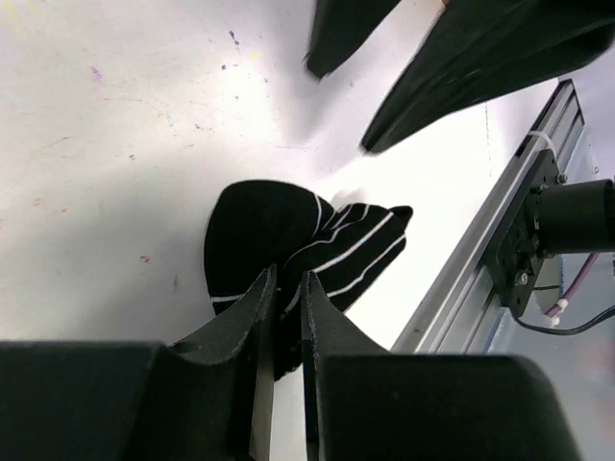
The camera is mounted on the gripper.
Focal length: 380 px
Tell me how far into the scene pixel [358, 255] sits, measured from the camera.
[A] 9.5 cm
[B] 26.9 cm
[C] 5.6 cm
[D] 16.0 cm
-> [D]
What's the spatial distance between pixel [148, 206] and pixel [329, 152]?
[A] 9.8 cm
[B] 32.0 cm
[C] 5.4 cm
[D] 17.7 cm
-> [A]
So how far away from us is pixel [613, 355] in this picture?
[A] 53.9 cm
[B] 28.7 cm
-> [A]
